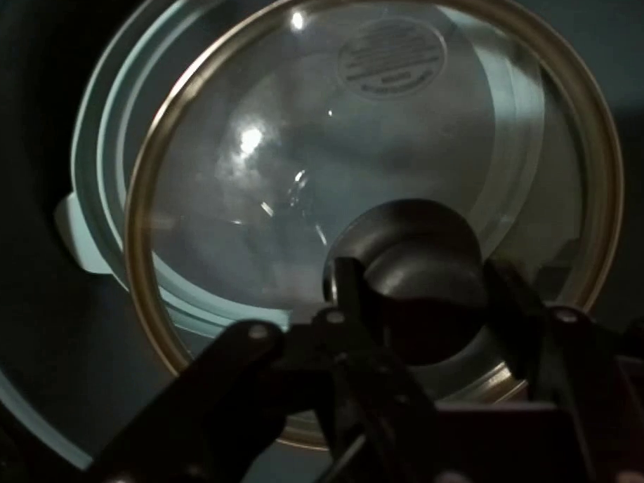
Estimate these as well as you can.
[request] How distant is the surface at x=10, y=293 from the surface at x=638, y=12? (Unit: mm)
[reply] Roughly 273 mm in a straight line.
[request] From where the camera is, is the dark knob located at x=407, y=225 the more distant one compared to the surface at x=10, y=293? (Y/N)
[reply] N.
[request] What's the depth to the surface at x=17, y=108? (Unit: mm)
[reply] Depth: 186 mm.
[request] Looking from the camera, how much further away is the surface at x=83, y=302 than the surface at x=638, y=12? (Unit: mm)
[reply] That's about 47 mm.
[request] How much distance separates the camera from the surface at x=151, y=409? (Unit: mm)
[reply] Maybe 93 mm.
